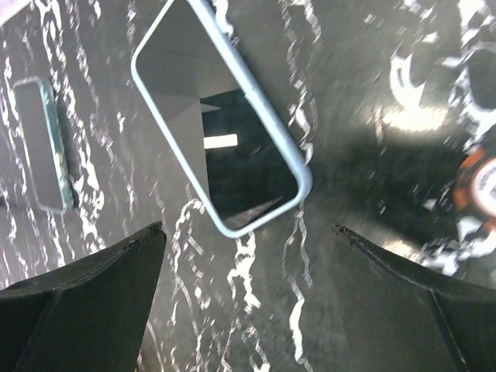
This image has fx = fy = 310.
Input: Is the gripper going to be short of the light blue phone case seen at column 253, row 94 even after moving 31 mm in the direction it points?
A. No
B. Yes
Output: B
